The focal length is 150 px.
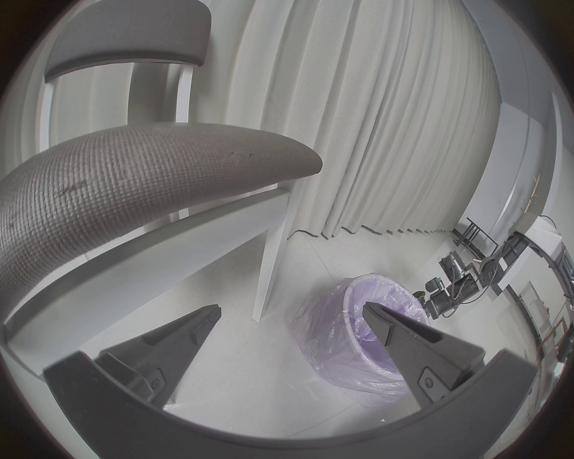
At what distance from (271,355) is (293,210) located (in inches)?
14.85

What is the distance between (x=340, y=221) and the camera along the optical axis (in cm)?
78.0

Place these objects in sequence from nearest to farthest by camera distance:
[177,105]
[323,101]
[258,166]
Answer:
[258,166]
[177,105]
[323,101]

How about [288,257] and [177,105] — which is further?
[288,257]

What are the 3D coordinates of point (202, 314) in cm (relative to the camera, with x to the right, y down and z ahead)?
(-5.0, 5.0, 7.7)

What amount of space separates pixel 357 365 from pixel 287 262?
18.91 inches

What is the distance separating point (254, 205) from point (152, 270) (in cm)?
9.5

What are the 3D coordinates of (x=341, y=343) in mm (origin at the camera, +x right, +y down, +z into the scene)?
(85, 179, 202)

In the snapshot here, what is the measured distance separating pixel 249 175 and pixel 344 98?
0.656 meters

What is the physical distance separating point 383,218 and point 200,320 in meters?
1.107

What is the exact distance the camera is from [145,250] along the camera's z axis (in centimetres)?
6.6

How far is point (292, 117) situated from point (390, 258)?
92.6cm

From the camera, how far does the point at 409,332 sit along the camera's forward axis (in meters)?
0.046

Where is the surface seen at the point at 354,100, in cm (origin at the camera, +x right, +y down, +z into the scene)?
(25.8, -49.4, 45.2)

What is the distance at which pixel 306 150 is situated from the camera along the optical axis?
14.2 cm

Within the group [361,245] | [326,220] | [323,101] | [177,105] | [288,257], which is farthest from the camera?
[361,245]

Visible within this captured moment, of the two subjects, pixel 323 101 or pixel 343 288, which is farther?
pixel 323 101

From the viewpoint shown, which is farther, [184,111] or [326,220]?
[326,220]

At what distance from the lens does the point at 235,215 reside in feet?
0.400

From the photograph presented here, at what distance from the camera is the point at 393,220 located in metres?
0.988

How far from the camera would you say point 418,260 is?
910mm

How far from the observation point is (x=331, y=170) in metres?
0.616

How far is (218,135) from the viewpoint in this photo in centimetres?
6.6
